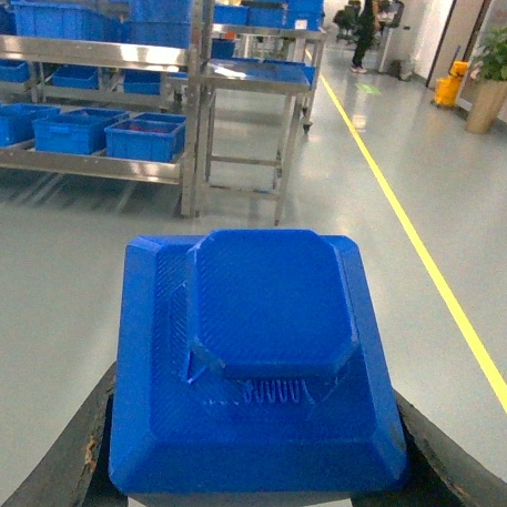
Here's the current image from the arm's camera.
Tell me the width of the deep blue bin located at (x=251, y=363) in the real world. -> Close to 44 mm.
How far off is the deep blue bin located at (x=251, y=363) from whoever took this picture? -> The camera is 63 mm from the deep blue bin located at (x=251, y=363).
